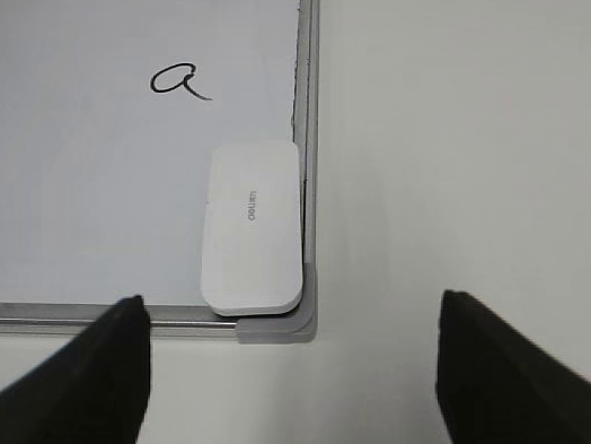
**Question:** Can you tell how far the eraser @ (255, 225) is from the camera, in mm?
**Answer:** about 347 mm

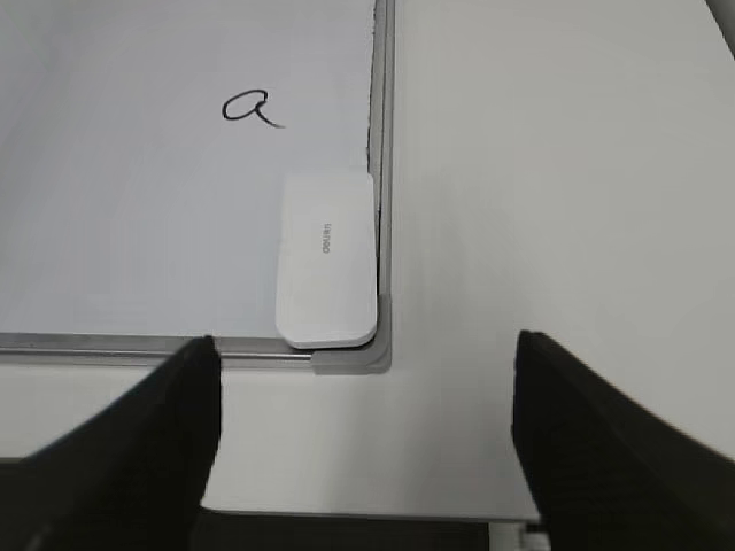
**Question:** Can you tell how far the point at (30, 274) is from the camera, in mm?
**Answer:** about 397 mm

